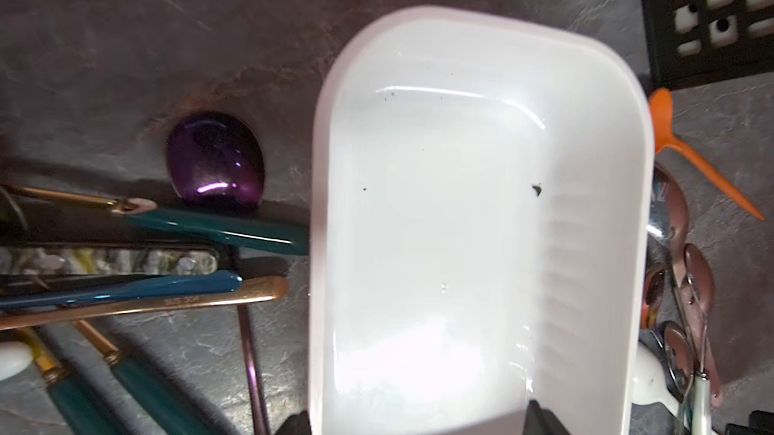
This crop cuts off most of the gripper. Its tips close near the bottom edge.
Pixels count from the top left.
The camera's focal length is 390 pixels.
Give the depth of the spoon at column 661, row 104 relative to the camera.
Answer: Roughly 26.5 cm
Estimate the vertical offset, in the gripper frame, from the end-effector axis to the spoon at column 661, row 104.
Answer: 2.9 cm up
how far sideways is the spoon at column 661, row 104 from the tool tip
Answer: 16.4 cm to the right
